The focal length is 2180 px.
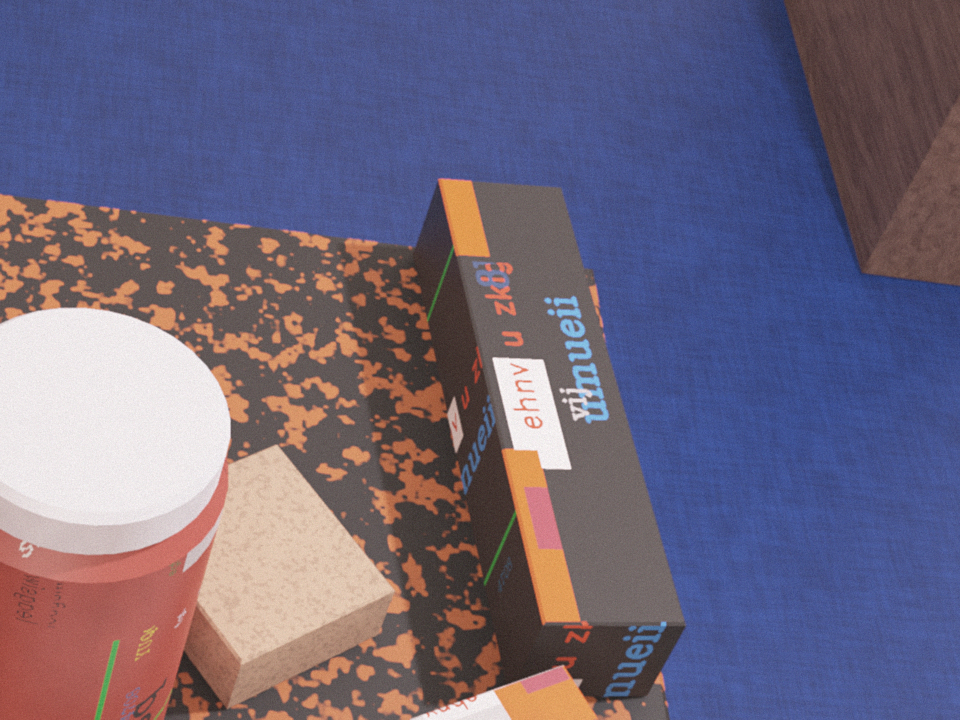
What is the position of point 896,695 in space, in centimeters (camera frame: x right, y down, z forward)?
(31.3, 25.2, 163.5)

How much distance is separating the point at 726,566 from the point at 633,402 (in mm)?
169

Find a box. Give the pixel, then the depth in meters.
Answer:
(279, 584), 0.620 meters

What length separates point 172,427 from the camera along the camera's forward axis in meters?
0.510

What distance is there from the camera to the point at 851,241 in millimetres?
1985

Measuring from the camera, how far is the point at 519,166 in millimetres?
1934

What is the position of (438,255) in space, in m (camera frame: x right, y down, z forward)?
(-0.014, -0.035, 0.731)

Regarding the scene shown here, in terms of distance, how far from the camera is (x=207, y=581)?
61.4cm

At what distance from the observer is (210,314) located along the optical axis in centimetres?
71.7

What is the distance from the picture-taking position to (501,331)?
27.24 inches

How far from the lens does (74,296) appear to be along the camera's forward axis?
27.81 inches

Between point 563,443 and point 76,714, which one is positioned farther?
point 563,443

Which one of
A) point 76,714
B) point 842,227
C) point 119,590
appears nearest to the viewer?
point 119,590

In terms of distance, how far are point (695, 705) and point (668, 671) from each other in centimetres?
3.3

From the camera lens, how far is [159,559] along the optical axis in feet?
1.662

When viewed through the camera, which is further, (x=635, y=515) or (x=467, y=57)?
(x=467, y=57)

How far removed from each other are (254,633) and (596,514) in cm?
11.1
